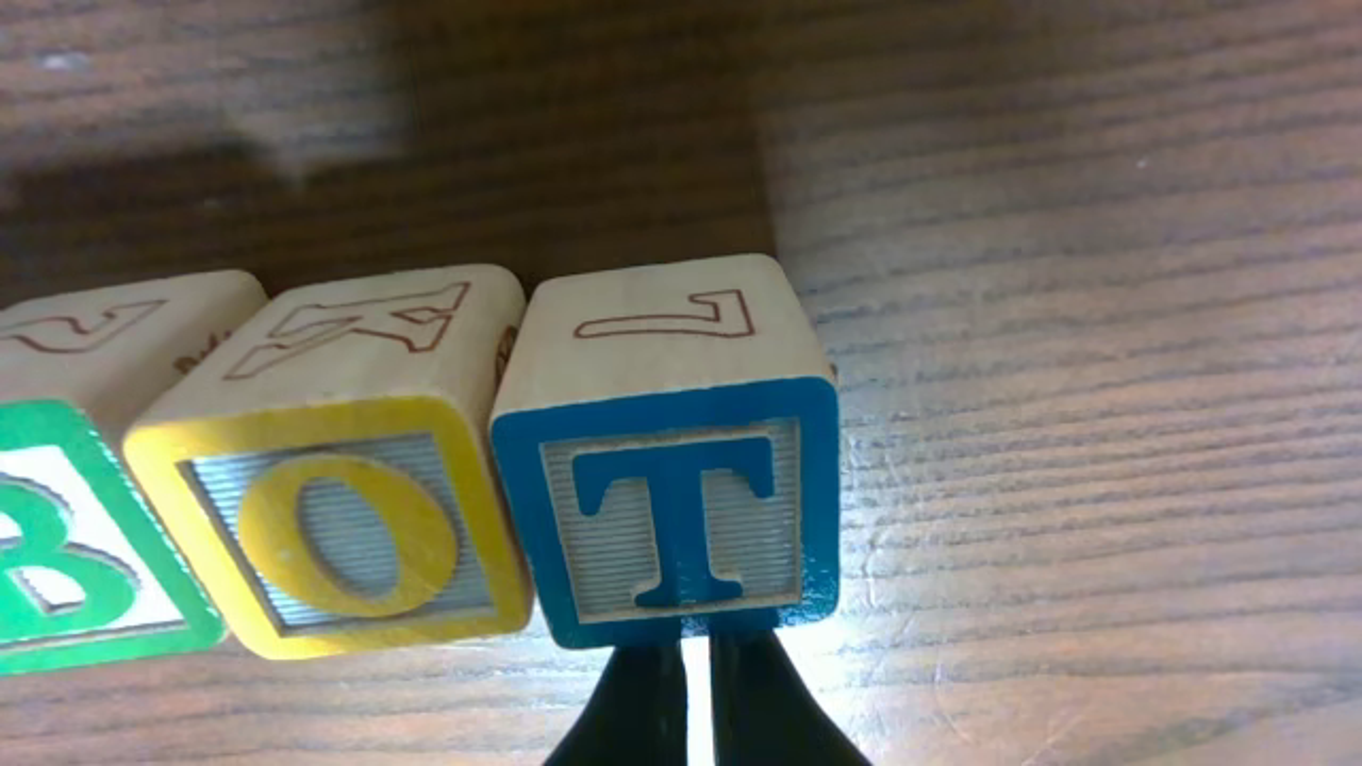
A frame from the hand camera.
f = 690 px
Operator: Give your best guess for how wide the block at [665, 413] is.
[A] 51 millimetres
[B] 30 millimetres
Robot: B
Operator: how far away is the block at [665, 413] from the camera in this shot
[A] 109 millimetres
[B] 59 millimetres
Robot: B
